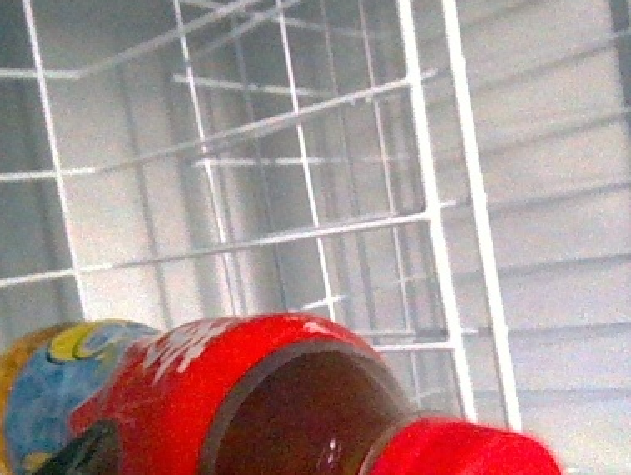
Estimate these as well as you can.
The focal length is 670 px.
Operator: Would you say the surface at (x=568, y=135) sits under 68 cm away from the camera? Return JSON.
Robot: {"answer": true}
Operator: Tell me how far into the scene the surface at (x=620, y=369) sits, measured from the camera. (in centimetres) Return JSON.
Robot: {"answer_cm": 39.0}
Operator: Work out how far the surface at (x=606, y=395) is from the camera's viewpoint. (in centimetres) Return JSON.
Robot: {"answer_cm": 39.6}
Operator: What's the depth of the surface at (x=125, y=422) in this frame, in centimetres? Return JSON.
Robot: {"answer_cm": 13.1}
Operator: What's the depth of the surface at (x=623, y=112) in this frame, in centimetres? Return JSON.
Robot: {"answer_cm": 37.6}
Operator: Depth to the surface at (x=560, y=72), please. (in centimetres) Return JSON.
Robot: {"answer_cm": 39.6}
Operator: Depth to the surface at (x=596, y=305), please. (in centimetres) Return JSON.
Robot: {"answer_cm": 39.6}
